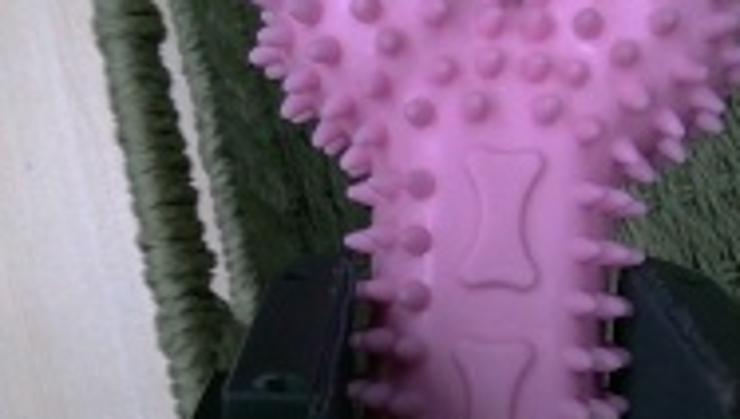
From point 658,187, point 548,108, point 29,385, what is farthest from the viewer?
point 29,385

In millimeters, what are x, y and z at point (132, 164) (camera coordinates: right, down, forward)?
(-37, -7, 138)

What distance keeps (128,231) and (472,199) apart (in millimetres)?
205

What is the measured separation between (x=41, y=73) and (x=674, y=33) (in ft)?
0.785

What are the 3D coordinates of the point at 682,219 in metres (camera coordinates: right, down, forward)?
(0.086, 0.003, 0.234)

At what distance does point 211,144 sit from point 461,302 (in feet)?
0.390

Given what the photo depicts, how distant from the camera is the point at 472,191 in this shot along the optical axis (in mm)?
77

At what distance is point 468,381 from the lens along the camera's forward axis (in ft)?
0.249

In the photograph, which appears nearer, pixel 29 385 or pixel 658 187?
pixel 658 187

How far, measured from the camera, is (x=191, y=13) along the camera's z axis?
192mm

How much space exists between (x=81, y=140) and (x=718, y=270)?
7.58 inches

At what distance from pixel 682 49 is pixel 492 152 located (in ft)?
0.066

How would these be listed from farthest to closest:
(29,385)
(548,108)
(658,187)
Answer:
(29,385), (658,187), (548,108)

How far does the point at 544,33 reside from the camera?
0.078m

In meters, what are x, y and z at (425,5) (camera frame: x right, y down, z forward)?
(0.005, -0.018, 0.077)

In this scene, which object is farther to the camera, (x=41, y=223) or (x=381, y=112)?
(x=41, y=223)

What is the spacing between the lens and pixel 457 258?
7.7 centimetres

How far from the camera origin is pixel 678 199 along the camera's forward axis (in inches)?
9.26

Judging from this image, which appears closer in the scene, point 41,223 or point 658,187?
point 658,187

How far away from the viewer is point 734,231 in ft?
0.761

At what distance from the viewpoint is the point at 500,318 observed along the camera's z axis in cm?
7.6

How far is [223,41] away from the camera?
216mm

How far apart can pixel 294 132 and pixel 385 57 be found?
17.6 centimetres
